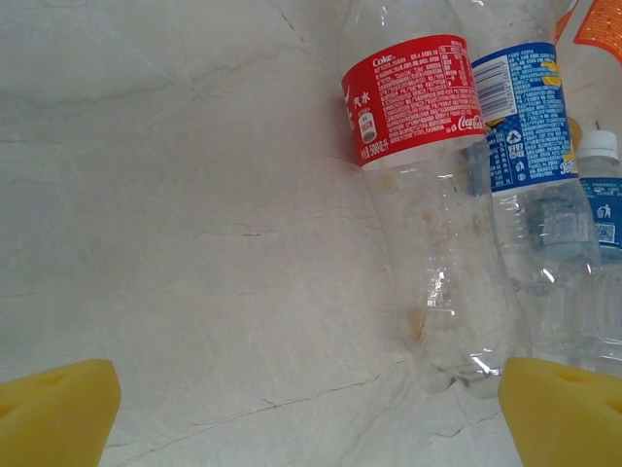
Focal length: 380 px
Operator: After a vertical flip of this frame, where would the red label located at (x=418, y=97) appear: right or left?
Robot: right
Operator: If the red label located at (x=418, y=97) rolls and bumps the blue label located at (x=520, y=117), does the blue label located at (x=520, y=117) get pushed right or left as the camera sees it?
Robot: right
